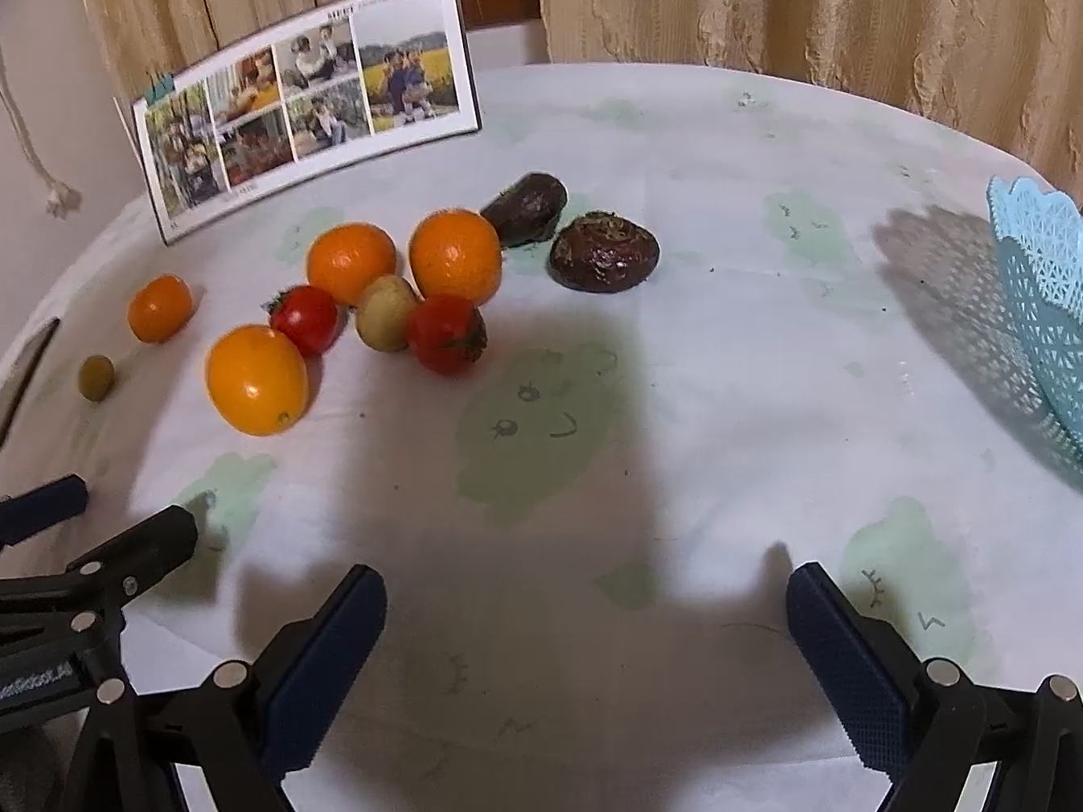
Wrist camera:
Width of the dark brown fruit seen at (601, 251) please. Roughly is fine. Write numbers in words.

four centimetres

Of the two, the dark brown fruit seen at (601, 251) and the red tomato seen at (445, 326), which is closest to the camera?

the red tomato

